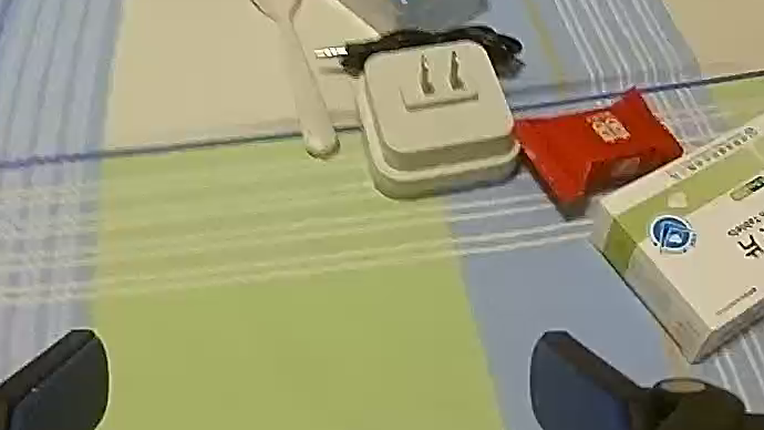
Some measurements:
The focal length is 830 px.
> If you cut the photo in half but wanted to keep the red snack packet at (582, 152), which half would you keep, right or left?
Right
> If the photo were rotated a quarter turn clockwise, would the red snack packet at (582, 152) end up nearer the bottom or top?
Bottom
